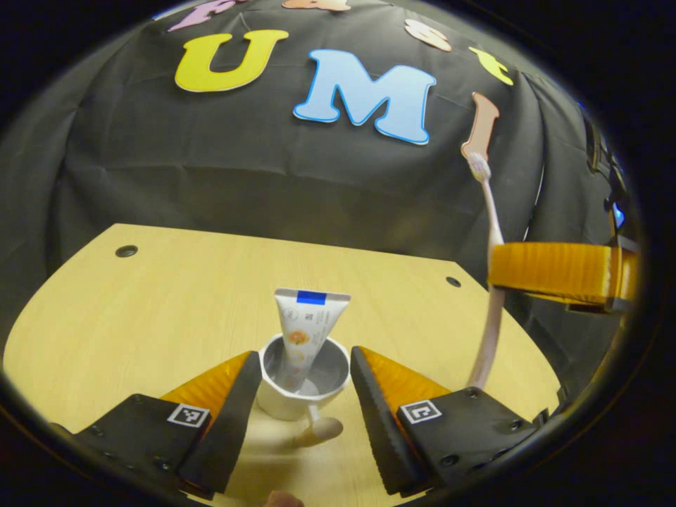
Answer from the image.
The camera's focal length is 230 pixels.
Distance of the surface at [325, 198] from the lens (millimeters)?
approx. 602 millimeters
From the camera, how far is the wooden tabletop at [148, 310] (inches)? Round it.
approx. 9 inches
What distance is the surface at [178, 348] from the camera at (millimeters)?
approx. 203 millimeters
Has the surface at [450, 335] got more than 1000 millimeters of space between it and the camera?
no
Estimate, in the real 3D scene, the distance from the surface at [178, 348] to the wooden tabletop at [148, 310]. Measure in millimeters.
approx. 92 millimeters
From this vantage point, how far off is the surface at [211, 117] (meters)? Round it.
approx. 0.42 meters
